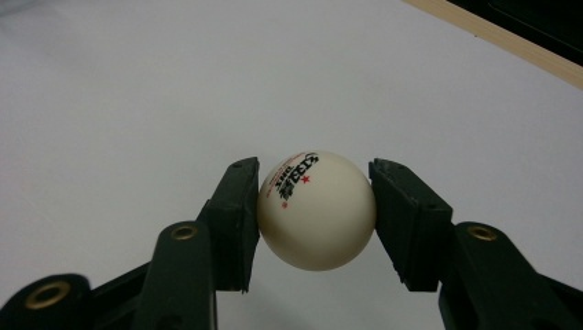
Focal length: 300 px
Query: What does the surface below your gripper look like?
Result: A plain, pale, whitish surface
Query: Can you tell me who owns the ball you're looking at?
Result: No, I can't tell who owns it from a photo.
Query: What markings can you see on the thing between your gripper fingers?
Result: Black and red printing with small red stars
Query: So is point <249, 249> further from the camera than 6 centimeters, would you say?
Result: Yep.
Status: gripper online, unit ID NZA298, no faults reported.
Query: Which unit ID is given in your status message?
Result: NZA298
